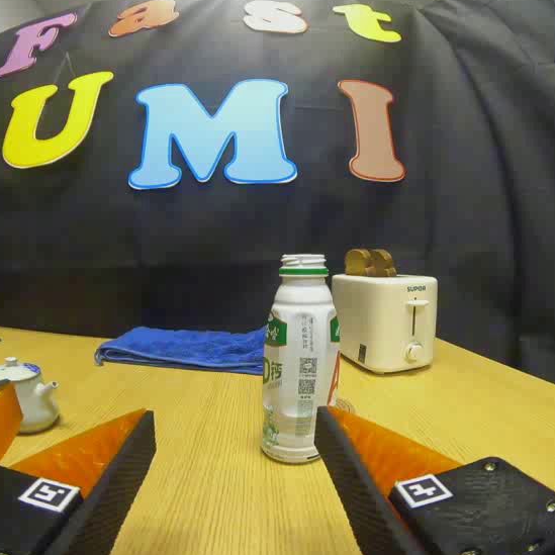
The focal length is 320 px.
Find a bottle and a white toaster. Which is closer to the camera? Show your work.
Bottle: at (299, 379), depth ~ 23.9 cm
White toaster: at (386, 318), depth ~ 43.4 cm
Compare the depths: 23.9 < 43.4
Closer: bottle
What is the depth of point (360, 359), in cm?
48.3
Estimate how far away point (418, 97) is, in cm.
63.9
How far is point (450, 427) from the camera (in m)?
0.261
